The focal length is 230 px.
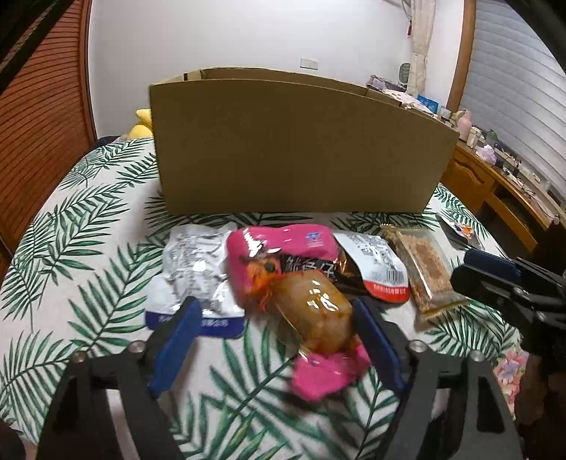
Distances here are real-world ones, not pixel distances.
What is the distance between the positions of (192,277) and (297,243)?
0.07m

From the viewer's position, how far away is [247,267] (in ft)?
0.44

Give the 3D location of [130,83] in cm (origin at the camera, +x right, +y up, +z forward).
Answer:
(-125.5, 124.4, 128.7)

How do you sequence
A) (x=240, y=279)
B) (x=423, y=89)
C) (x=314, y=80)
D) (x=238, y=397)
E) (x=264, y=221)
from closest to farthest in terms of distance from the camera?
1. (x=238, y=397)
2. (x=240, y=279)
3. (x=264, y=221)
4. (x=314, y=80)
5. (x=423, y=89)

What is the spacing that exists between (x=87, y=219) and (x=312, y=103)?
0.809 ft

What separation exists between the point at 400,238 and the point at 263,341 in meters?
0.15

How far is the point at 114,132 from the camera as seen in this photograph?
1.52m

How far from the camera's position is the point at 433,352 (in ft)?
0.20

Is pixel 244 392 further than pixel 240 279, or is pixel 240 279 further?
pixel 240 279

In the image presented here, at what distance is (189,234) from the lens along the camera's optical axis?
0.16 m

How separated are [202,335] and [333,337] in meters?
0.08

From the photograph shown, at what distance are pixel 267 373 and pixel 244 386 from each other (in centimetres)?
1.6

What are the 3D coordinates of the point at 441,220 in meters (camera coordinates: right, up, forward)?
(0.226, 0.016, 0.269)

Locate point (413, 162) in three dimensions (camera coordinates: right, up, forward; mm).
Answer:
(137, 71, 204)

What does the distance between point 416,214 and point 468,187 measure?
4.050 ft

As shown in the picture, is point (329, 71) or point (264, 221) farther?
point (329, 71)

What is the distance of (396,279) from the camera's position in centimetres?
16.0

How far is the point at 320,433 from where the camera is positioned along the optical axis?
0.281ft

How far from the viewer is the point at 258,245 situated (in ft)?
0.47

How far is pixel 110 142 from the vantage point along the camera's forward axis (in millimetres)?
874

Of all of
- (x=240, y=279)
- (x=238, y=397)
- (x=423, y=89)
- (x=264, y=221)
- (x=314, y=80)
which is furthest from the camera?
(x=423, y=89)

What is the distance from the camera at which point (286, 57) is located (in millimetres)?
1553

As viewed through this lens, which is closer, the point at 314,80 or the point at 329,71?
the point at 314,80
